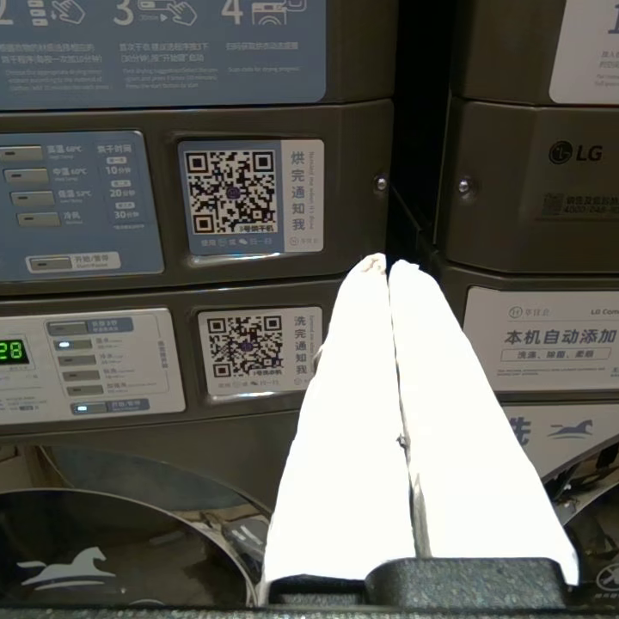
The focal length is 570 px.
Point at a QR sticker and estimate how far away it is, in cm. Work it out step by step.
Pixel: (229, 174)
Edge pixels: (189, 192), (278, 191)
Apparent span = sqrt((278 - 189)^2 + (192 - 191)^2) = 89 px
Actual span ≈ 6.3 cm
Depth = focal length * actual span / apparent span = 570 * 6.3 / 89 = 40.3 cm
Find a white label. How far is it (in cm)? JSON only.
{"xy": [559, 340], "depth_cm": 49.3}
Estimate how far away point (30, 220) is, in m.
0.391
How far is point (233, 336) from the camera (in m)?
0.469
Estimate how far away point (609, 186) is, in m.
0.419
